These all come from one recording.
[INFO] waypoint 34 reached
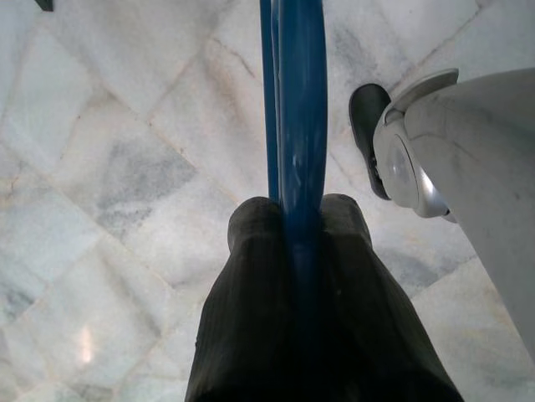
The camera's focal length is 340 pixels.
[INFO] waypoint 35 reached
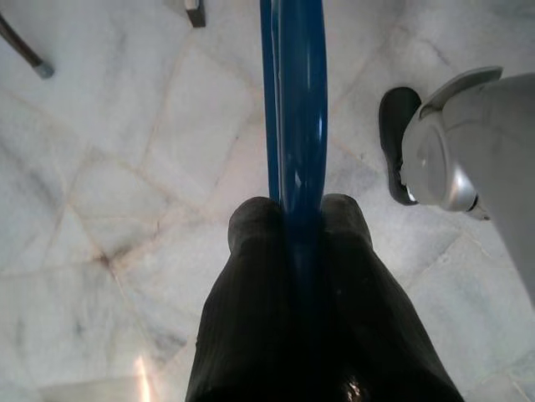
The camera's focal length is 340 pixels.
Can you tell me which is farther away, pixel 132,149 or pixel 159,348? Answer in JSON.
{"estimate": "pixel 159,348"}

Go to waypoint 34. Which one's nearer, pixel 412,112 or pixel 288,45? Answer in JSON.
{"estimate": "pixel 288,45"}

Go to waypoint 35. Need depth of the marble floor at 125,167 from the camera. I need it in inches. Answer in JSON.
{"estimate_in": 25.0}

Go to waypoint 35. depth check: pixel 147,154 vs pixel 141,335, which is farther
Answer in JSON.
{"estimate": "pixel 141,335"}

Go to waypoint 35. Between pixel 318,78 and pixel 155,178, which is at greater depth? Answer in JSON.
{"estimate": "pixel 155,178"}

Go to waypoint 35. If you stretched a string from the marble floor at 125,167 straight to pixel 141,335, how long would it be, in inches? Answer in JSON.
{"estimate_in": 15.2}

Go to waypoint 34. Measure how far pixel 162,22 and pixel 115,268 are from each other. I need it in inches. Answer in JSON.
{"estimate_in": 20.2}

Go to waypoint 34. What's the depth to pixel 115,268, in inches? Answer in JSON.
{"estimate_in": 29.2}

